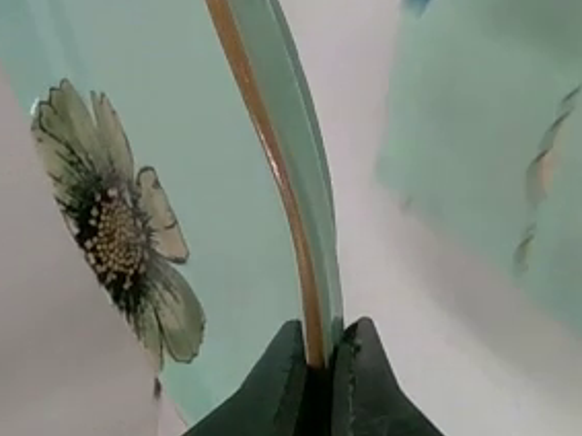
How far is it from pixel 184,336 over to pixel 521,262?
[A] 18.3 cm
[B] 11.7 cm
A

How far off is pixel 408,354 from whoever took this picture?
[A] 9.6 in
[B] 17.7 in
B

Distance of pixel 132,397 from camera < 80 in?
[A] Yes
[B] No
A

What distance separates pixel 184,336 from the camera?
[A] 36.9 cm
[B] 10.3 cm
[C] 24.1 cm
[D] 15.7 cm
C

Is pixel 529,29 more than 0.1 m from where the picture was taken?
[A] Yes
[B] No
A

